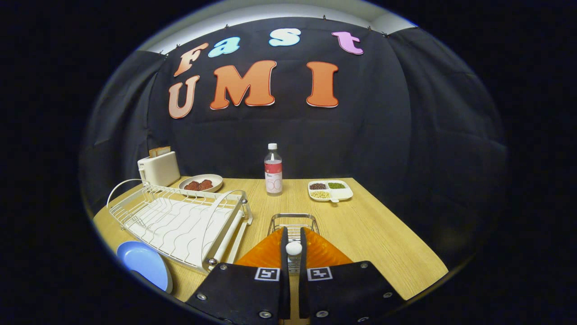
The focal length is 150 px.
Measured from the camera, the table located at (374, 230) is 27.8 centimeters away.
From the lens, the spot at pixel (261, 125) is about 63.9 centimeters away.
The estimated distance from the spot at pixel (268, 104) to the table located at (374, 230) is 67.0 centimeters.
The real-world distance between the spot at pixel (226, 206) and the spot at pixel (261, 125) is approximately 43.8 centimeters.
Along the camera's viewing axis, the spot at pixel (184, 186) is 48.2 centimeters out.
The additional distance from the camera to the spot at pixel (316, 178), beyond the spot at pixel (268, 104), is 10.2 centimeters.
